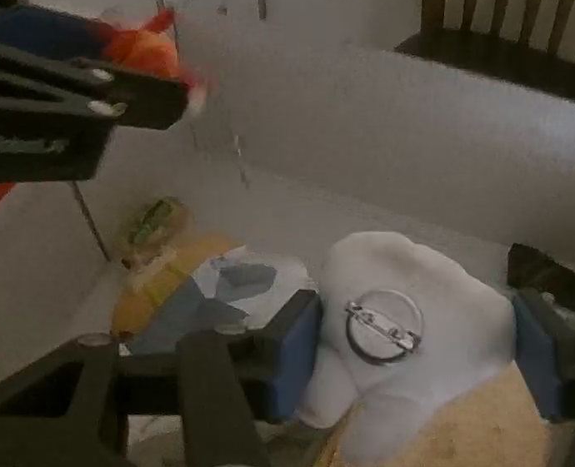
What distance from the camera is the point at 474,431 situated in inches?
7.97

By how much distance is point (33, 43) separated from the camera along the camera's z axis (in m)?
0.197

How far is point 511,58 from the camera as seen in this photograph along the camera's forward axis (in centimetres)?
95.0

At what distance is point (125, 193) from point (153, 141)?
0.035 m

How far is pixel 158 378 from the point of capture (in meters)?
0.092

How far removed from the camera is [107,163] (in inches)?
12.42

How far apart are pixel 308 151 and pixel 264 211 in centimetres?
4.4

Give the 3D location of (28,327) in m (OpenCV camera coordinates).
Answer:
(-0.131, 0.049, 0.292)

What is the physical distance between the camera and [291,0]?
3.917ft

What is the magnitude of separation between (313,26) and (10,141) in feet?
3.810

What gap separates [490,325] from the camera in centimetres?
12.3

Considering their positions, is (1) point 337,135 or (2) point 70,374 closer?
(2) point 70,374

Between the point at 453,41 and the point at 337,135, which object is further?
the point at 453,41

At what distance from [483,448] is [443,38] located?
35.83 inches

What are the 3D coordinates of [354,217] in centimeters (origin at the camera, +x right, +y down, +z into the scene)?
(3.8, -0.9, 35.4)

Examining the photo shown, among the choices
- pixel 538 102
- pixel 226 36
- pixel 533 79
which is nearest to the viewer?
pixel 538 102

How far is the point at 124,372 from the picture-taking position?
93mm

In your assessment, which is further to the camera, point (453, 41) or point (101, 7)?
point (453, 41)

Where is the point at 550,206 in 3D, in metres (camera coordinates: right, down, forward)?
(0.131, -0.012, 0.292)

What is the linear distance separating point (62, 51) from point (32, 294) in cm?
13.3

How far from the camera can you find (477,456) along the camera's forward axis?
0.648 ft

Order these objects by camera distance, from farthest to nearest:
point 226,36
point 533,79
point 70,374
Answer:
point 533,79
point 226,36
point 70,374

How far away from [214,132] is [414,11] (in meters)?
0.829
